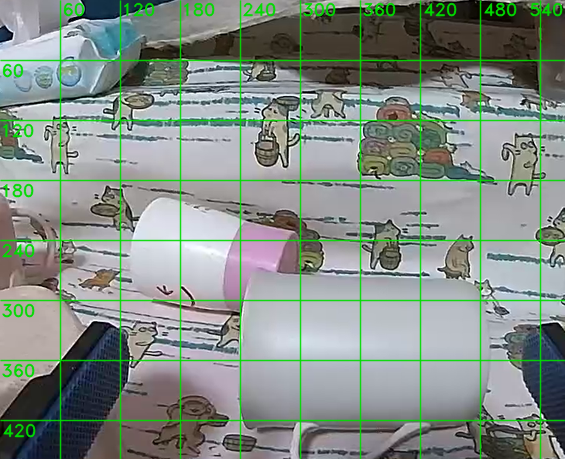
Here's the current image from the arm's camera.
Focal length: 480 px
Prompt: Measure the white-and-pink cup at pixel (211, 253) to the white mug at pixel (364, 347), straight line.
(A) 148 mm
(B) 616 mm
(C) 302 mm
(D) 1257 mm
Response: A

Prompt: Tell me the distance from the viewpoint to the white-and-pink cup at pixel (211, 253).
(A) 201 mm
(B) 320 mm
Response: B

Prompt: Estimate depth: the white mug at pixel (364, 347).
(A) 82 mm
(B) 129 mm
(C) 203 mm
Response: C

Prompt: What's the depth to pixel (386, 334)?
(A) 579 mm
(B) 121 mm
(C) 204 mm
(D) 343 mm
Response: C

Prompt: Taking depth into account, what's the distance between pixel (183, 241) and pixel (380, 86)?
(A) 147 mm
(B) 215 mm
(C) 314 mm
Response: B

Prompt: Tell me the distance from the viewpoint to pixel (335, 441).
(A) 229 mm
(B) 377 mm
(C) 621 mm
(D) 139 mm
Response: A

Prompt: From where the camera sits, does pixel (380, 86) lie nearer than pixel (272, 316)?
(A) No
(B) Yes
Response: A

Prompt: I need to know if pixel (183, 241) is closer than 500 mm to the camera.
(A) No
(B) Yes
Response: B

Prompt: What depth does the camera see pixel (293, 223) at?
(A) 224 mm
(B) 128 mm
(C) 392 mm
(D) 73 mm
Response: C

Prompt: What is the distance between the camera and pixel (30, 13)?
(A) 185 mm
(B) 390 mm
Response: B

